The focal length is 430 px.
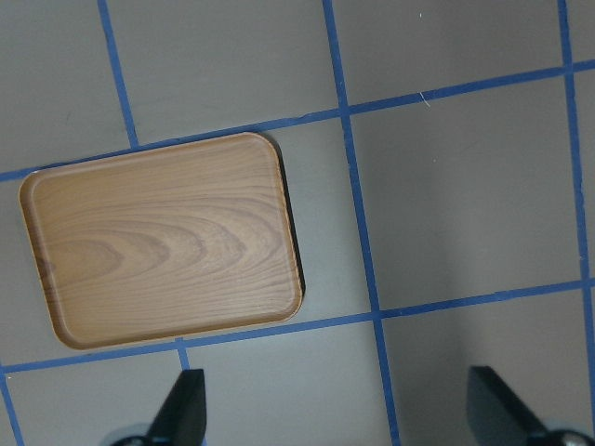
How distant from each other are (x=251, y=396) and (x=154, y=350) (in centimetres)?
13.2

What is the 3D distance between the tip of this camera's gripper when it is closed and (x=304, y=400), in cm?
40.4

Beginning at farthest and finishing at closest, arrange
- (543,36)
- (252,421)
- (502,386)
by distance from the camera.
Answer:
(252,421) → (543,36) → (502,386)

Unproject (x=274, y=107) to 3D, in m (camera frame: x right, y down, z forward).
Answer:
(-0.030, -0.128, 0.479)

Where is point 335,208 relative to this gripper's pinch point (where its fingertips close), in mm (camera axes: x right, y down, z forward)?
(27, -74, 332)

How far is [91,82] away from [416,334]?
1.554 ft

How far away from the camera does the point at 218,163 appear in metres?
0.49

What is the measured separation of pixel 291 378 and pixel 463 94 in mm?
385

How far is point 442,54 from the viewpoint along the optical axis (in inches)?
18.17

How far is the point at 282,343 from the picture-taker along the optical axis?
520 millimetres

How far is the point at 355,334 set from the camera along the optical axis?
0.51m

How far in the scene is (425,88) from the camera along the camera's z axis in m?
0.47

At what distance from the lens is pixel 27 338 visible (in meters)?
0.54

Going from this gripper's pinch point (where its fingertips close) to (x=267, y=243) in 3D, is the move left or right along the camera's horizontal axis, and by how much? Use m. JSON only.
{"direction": "left", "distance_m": 0.052}

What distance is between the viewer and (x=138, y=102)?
19.12 inches

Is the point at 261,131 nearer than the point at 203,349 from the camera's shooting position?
Yes

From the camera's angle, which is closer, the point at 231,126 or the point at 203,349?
the point at 231,126

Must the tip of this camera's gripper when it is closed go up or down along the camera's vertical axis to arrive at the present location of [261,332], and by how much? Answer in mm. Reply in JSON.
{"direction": "down", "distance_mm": 75}

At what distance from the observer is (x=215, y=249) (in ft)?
1.66

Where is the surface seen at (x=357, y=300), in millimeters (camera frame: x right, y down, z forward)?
(66, 93, 508)

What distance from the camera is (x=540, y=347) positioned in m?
0.51

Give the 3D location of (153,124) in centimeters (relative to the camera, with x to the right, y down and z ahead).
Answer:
(-16.8, -11.1, 48.8)

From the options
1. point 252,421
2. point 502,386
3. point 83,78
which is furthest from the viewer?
point 252,421

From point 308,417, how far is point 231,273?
0.673 ft

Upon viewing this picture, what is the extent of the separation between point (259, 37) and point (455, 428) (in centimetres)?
51.5

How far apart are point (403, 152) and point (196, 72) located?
0.810 ft
